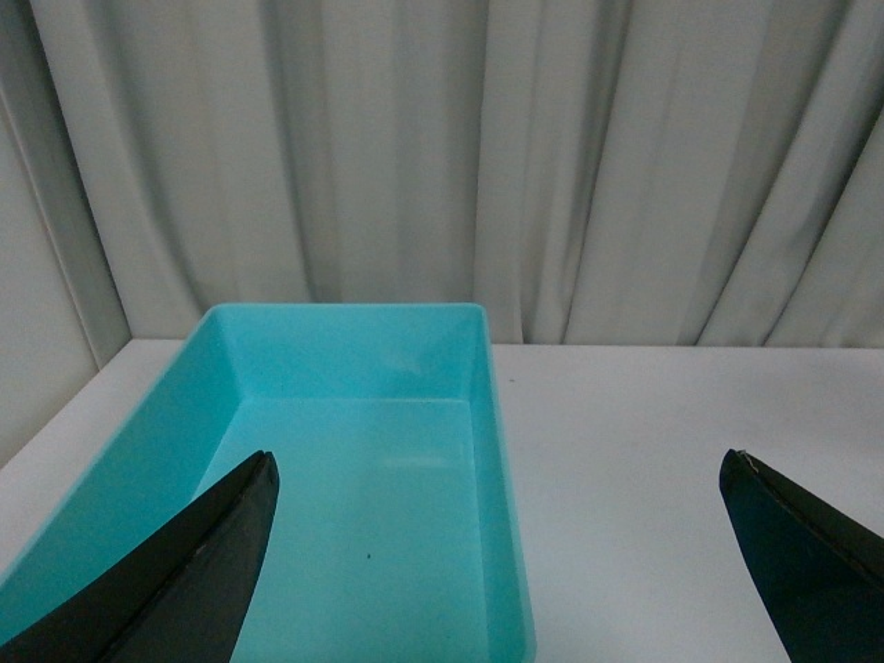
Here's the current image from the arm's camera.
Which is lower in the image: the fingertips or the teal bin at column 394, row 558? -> the teal bin at column 394, row 558
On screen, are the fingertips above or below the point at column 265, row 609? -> above
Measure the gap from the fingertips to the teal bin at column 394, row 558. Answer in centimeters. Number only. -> 30.6
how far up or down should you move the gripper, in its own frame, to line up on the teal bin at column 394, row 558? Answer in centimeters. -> 24.8 down
